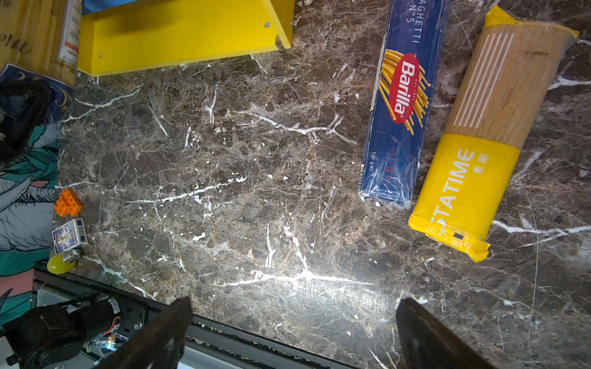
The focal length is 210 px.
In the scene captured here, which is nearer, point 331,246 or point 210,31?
point 331,246

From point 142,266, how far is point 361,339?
446 millimetres

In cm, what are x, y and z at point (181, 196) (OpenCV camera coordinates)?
(-22.5, 1.0, 41.5)

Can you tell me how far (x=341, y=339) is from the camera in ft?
1.030

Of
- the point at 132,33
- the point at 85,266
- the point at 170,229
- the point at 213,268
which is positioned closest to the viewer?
the point at 213,268

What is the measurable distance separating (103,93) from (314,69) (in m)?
0.513

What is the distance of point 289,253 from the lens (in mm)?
342

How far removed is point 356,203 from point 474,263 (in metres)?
0.162

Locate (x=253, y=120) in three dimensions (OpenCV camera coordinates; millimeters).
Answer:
(-70, -118, 369)

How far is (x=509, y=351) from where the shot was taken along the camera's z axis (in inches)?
9.99

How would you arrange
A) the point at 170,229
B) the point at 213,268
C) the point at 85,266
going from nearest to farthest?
the point at 213,268 < the point at 170,229 < the point at 85,266

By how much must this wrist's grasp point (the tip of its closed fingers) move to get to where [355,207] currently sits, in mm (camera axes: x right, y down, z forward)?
(94, -28, 218)

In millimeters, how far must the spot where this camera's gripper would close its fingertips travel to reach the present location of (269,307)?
291

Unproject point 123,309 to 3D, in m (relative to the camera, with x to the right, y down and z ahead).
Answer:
(-0.362, 0.235, 0.441)

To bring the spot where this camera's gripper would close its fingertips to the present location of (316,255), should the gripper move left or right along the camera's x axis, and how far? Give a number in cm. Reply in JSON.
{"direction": "right", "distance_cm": 3.7}

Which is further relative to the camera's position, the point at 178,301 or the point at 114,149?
the point at 114,149

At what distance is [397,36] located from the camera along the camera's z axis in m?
0.263

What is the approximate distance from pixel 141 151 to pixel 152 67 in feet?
0.559

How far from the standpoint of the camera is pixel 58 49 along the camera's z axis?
0.248 m

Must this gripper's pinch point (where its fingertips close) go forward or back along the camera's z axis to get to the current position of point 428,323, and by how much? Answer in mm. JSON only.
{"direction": "back", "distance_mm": 23}

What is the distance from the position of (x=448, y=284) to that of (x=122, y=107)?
2.281 feet

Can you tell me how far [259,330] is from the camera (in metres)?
0.355

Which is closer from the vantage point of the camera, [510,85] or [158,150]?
[510,85]

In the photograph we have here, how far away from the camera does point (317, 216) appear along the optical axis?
1.080 feet

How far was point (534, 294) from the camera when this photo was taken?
24.8 centimetres

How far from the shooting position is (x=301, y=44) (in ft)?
1.135

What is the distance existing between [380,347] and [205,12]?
614 mm
